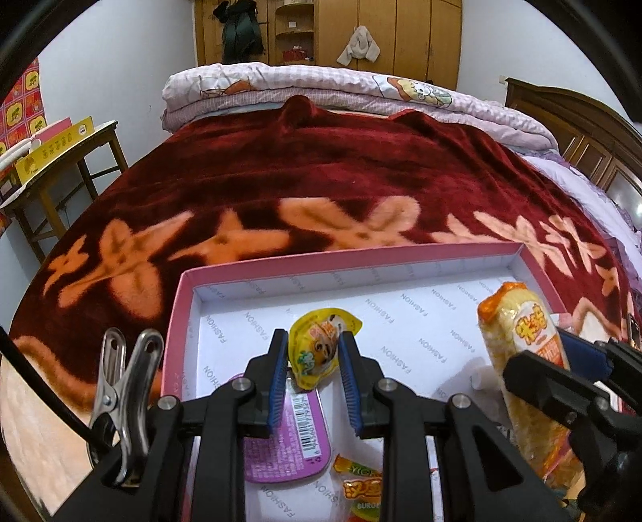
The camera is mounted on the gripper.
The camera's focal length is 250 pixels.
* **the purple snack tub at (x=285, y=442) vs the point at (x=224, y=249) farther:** The point at (x=224, y=249)
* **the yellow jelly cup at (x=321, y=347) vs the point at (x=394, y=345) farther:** The point at (x=394, y=345)
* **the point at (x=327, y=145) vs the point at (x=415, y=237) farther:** The point at (x=327, y=145)
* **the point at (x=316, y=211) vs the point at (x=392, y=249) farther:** The point at (x=316, y=211)
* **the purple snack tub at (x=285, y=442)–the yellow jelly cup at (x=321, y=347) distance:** 48 millimetres
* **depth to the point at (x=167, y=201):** 247 millimetres
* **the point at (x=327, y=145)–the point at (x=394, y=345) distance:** 356 millimetres
